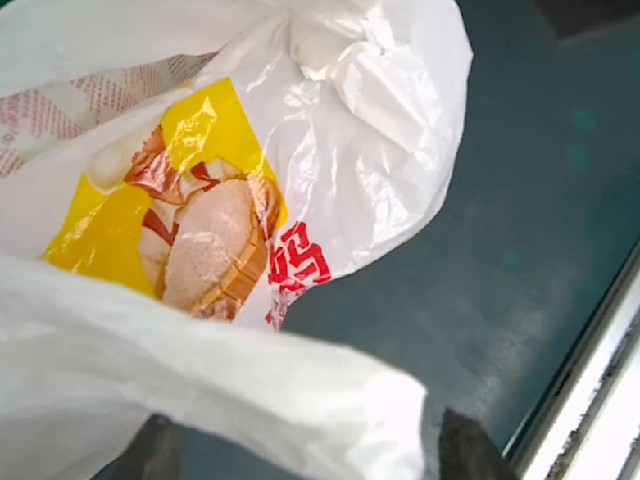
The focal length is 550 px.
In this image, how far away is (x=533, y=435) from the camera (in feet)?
1.077

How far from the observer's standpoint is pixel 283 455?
4.12 inches

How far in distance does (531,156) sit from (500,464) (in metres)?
0.310

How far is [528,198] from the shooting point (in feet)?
1.172

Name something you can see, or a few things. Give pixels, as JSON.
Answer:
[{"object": "crumpled twist", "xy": [328, 51]}]

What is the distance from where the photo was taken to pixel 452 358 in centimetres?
33.1

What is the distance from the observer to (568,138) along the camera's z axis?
1.214ft

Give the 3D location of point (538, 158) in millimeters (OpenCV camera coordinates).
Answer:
(145, -53, 364)

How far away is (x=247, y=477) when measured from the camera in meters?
0.305

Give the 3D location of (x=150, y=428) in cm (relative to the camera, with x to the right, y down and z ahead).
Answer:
(-2.8, 2.8, 9.5)

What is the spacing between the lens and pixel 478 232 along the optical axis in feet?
1.142

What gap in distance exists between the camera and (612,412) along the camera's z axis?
0.334m
